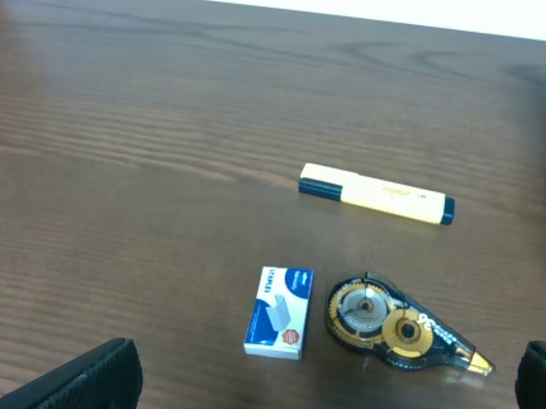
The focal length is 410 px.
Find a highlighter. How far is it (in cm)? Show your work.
Location: (332, 184)
Endpoints: (301, 176), (454, 212)
Apparent size = sqrt((454 - 301)^2 + (212 - 176)^2) = 157 px
Real size ≈ 11.6 cm
Distance from the camera = focal length * real size / apparent size = 410 * 11.6 / 157 = 30.3 cm
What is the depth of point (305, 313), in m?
0.231
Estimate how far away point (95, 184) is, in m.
0.310
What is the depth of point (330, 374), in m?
0.224
